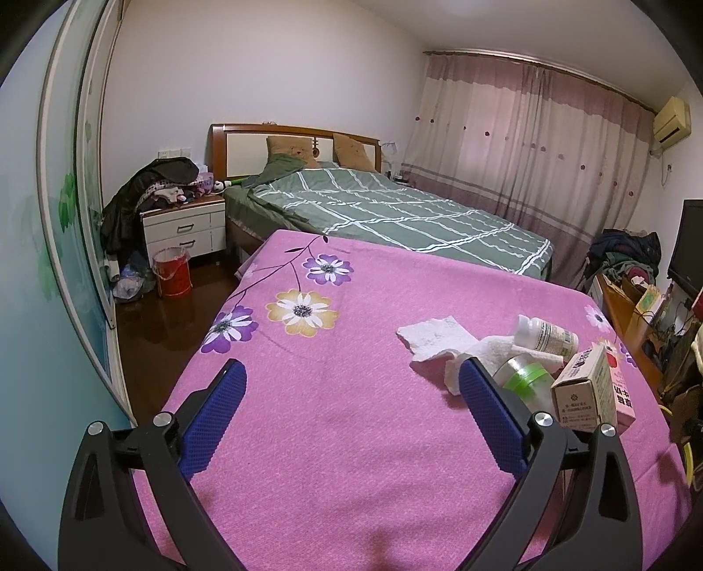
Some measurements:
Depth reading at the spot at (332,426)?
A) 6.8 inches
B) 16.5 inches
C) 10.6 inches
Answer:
A
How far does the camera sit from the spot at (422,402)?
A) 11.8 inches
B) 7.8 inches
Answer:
B
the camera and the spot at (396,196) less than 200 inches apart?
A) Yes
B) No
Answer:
A
